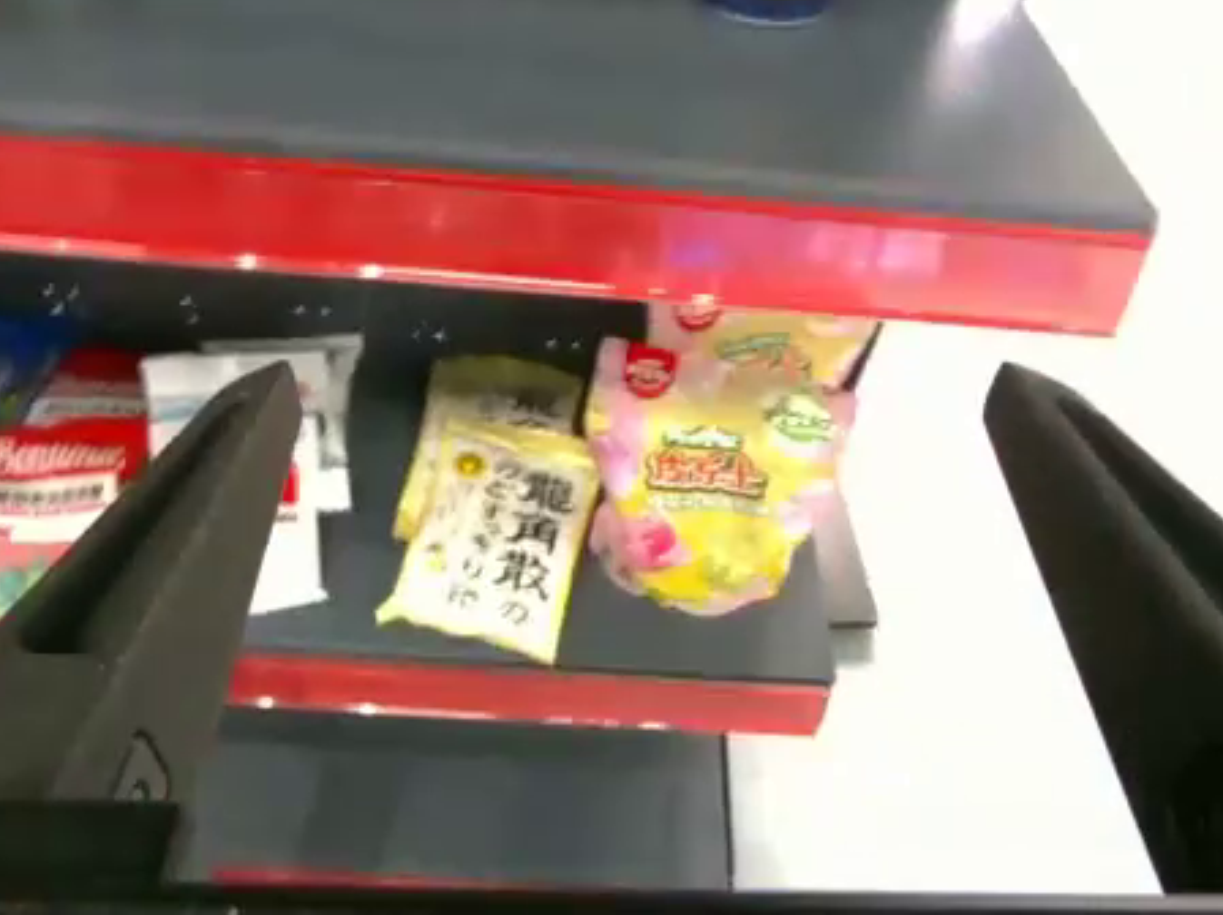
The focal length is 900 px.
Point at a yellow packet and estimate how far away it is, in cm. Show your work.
Location: (715, 439)
Endpoints: (597, 461), (817, 511)
Size in the image = sqrt((817 - 597)^2 + (511 - 461)^2) = 226 px
Actual size ≈ 15.3 cm
Depth = focal length * actual size / size in the image = 900 * 15.3 / 226 = 60.9 cm
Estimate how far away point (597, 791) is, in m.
0.986
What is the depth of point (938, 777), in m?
1.168
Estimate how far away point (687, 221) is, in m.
0.322
